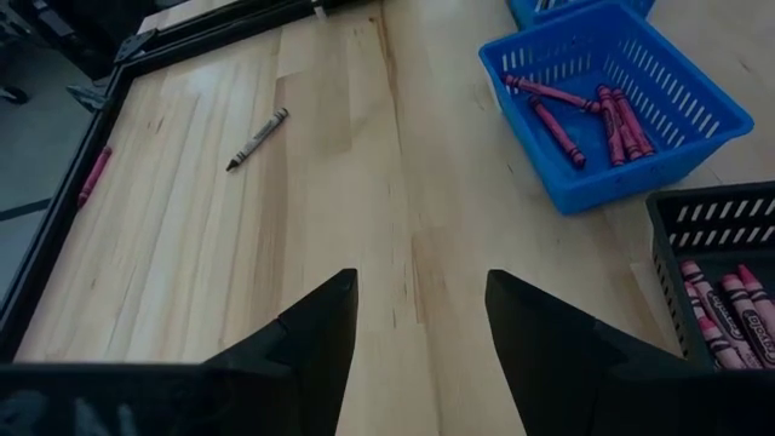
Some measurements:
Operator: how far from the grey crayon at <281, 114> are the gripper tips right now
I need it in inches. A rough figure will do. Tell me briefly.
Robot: Close to 15 in.
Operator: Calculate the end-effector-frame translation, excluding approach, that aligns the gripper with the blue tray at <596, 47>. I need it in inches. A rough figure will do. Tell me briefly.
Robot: Go 6 in right and 3 in up.
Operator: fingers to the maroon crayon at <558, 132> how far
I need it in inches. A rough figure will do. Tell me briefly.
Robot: The gap is 10 in.
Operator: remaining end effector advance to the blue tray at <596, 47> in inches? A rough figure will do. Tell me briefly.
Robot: 10 in ahead.
